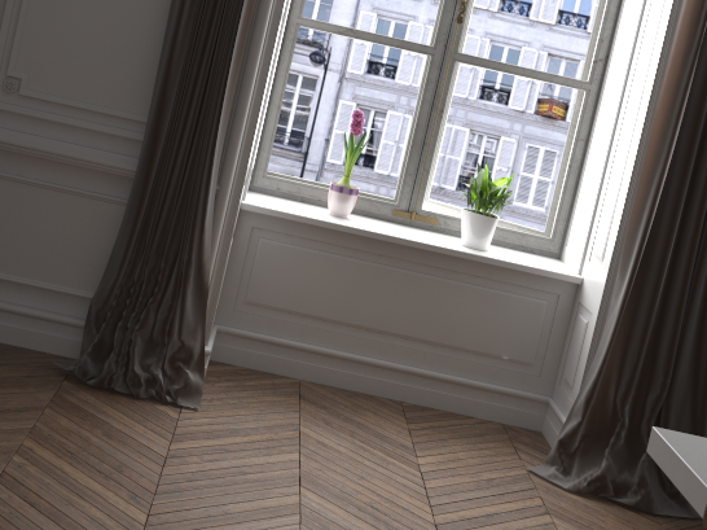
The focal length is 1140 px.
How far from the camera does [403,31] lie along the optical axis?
7.88 metres

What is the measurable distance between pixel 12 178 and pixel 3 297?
0.47m

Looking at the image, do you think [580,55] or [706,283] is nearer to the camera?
[706,283]

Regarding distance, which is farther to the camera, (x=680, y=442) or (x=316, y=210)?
(x=316, y=210)

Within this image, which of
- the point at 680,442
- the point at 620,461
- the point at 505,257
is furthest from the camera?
the point at 505,257

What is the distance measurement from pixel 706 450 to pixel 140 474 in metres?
1.79

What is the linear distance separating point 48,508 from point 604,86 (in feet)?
10.0

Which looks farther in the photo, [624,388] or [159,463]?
[624,388]

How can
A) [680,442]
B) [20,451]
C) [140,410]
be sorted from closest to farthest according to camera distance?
[680,442] < [20,451] < [140,410]

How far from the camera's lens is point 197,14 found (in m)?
4.24

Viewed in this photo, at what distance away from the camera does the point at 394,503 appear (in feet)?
12.8

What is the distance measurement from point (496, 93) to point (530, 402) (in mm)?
3409

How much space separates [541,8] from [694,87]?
3.64m

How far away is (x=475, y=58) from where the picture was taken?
16.6 feet

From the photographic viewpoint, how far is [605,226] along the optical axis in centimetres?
474

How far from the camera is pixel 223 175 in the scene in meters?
4.41

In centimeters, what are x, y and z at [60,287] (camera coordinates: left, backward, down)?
(115, -450, 8)

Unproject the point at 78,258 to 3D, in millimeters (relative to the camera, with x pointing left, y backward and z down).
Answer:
(1075, -4490, -25)

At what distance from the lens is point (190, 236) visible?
14.3ft

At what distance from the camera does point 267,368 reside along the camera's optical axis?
4.96m

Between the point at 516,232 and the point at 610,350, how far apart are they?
92cm

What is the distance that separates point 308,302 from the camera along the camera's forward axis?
4.93 meters

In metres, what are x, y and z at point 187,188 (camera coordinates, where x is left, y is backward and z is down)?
(0.63, -4.34, -0.29)
